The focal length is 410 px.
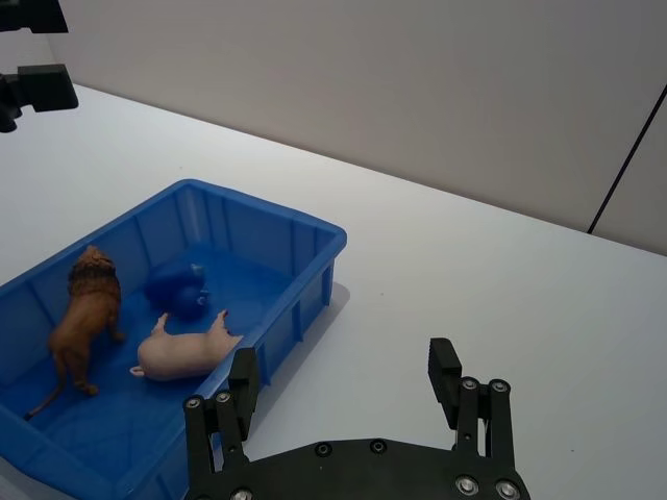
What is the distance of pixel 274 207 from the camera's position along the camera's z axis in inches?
14.23

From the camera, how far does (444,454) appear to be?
0.359ft

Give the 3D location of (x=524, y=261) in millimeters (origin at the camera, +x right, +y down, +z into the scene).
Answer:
(203, 12, 428)

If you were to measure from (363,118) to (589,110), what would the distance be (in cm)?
25.9

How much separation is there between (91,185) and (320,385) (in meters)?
0.402

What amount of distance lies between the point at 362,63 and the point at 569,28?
8.82 inches

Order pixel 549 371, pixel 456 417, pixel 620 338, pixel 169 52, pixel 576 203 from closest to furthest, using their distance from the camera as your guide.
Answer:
pixel 456 417 < pixel 549 371 < pixel 620 338 < pixel 576 203 < pixel 169 52

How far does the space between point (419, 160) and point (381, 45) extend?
0.485 feet

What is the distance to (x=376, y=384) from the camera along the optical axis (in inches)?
12.25

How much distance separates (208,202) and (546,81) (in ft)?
1.191

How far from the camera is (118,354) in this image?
31.6 centimetres

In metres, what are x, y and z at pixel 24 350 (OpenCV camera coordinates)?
(-0.219, 0.072, 0.290)

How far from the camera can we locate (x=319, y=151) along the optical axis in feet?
1.987

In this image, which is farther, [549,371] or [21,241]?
[21,241]

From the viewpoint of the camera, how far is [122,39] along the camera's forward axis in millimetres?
681

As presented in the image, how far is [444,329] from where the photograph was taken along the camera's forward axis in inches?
14.00

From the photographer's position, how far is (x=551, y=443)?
280mm

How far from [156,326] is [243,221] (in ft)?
0.401

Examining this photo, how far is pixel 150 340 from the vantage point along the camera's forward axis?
0.961 ft

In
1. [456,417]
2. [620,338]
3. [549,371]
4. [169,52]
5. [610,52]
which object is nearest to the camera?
[456,417]

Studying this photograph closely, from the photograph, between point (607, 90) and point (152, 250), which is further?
point (607, 90)

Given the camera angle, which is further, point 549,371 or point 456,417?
point 549,371

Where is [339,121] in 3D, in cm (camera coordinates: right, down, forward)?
(1.1, -17.8, 56.5)
